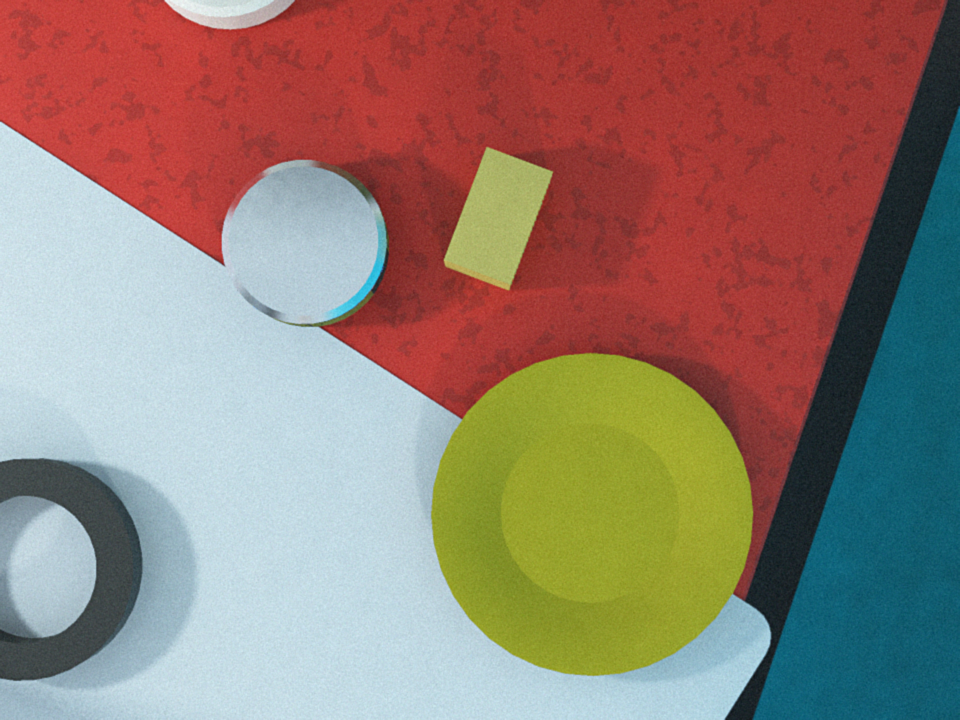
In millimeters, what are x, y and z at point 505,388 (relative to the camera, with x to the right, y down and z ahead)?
(13, 15, 879)

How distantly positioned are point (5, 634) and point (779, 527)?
3.364 feet

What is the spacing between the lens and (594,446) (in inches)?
35.10

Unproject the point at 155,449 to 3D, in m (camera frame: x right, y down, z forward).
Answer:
(-0.172, 0.048, 0.895)

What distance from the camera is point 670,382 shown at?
2.883 feet

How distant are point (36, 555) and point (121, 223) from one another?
0.182 m

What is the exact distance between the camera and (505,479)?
2.921 ft

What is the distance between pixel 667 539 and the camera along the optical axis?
89.0 cm

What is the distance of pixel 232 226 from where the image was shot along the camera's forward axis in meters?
0.865

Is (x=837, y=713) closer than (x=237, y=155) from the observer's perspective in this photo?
No

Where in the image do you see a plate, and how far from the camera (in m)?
(592,514), 0.890 m

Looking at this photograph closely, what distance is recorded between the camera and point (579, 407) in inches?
34.97

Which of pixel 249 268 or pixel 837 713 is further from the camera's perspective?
pixel 837 713

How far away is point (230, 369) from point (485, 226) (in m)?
0.157

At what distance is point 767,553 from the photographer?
174.3 centimetres

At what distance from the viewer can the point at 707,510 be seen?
884 millimetres

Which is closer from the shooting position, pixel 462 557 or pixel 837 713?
pixel 462 557

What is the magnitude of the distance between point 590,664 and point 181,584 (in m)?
0.220
